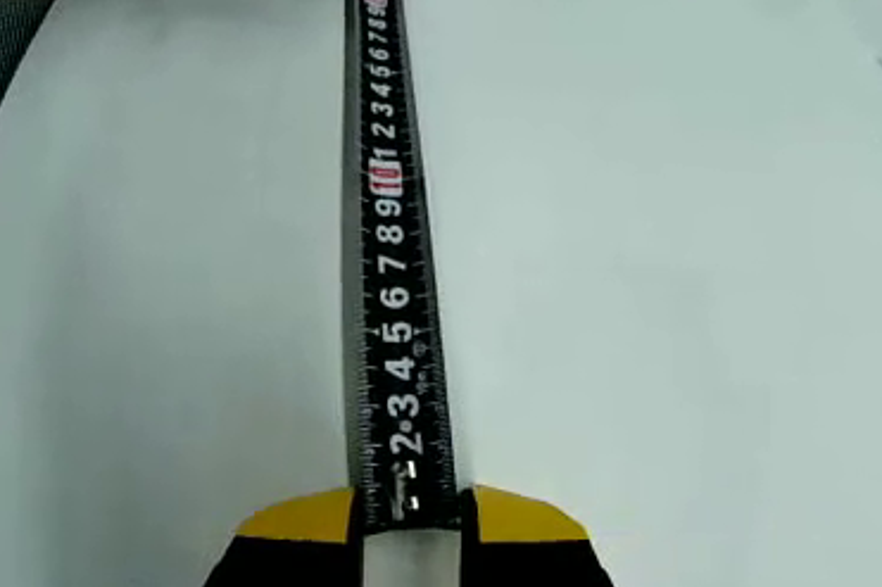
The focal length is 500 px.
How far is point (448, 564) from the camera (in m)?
0.116
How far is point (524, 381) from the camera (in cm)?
13.8
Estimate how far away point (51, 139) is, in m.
0.181
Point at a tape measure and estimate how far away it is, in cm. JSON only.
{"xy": [402, 443], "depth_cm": 11.3}
